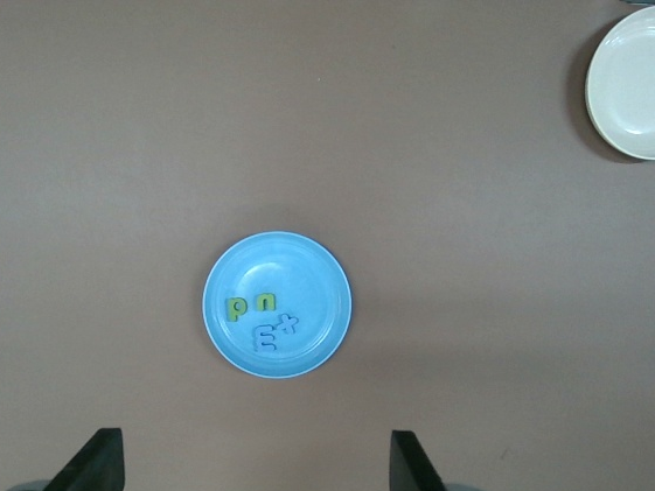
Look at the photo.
The blue plate at <277, 294> has a width of 19.9 cm.
